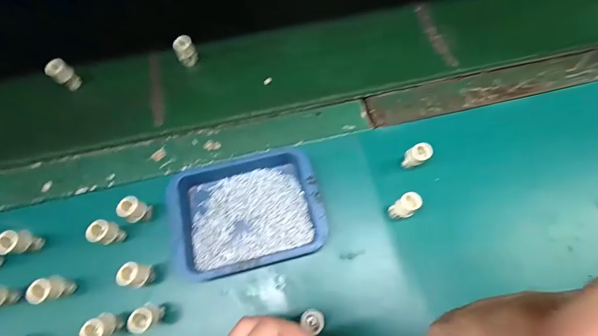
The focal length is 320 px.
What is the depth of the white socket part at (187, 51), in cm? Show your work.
Opposite edges: (178, 36), (192, 66)
Actual span: about 4.6 cm
Span in pixels = sqrt((192 - 178)^2 + (66 - 36)^2) = 33 px
Depth = focal length * actual span / span in pixels = 320 * 4.6 / 33 = 44.6 cm
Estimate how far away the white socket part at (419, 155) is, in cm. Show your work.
Opposite edges: (400, 166), (431, 145)
Actual span: about 4.2 cm
Span in pixels = sqrt((431 - 400)^2 + (166 - 145)^2) = 37 px
Depth = focal length * actual span / span in pixels = 320 * 4.2 / 37 = 36.3 cm
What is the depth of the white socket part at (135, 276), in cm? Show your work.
Opposite edges: (116, 272), (155, 276)
Actual span: about 3.8 cm
Span in pixels = sqrt((155 - 116)^2 + (276 - 272)^2) = 39 px
Depth = focal length * actual span / span in pixels = 320 * 3.8 / 39 = 31.2 cm
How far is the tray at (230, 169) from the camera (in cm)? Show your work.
Opposite edges: (171, 234), (321, 197)
Actual span: about 16.8 cm
Span in pixels = sqrt((321 - 171)^2 + (234 - 197)^2) = 154 px
Depth = focal length * actual span / span in pixels = 320 * 16.8 / 154 = 34.9 cm
